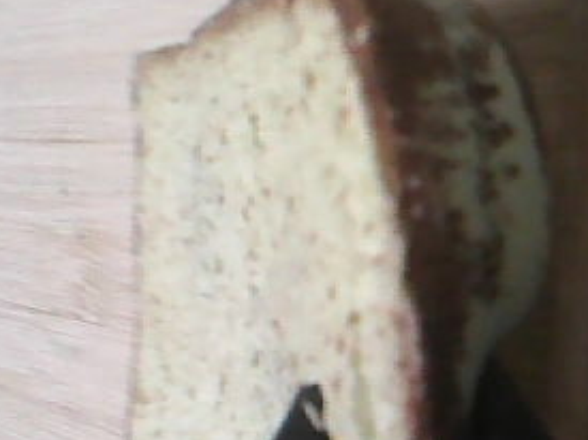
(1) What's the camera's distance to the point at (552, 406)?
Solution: About 16.6 cm.
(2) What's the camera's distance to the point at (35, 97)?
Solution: About 29.7 cm.
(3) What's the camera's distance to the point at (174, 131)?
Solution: About 18.3 cm.
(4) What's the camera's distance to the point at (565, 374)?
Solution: About 16.6 cm.
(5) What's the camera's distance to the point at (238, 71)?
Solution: About 13.8 cm.
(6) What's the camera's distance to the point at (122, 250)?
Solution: About 25.9 cm.
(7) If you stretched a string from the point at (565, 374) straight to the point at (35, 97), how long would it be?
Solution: About 18.3 cm.
